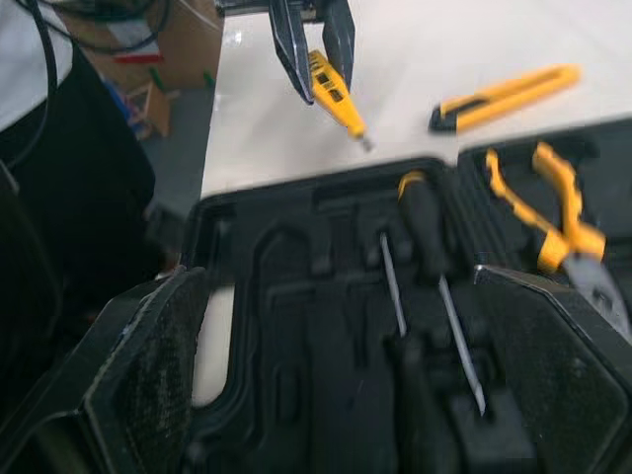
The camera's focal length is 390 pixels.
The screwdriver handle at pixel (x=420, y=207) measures 0.021 meters across.
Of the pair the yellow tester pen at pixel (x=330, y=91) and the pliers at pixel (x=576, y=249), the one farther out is the yellow tester pen.
